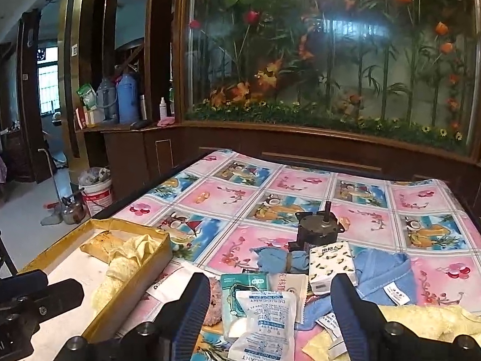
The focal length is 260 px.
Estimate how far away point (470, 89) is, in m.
1.028
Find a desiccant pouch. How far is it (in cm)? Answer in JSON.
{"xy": [267, 330], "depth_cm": 23.5}
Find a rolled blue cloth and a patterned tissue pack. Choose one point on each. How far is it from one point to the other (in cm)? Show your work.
Rolled blue cloth: at (273, 260), depth ~ 34.6 cm
Patterned tissue pack: at (332, 264), depth ~ 30.3 cm
Difference in the image plane ~ 7.0 cm
Depth difference = 34.6 - 30.3 = 4.3 cm
Total distance = sqrt(difference in the image plane**2 + depth difference**2) = sqrt(7.0**2 + 4.3**2) = 8.2 cm
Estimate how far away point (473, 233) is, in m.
0.404
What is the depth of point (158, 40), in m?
1.360
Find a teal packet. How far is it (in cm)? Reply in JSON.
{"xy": [242, 287], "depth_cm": 28.1}
